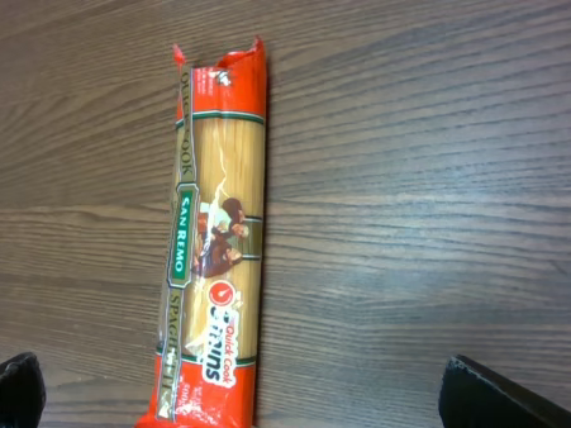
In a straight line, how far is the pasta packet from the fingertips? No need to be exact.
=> Around 9 inches.
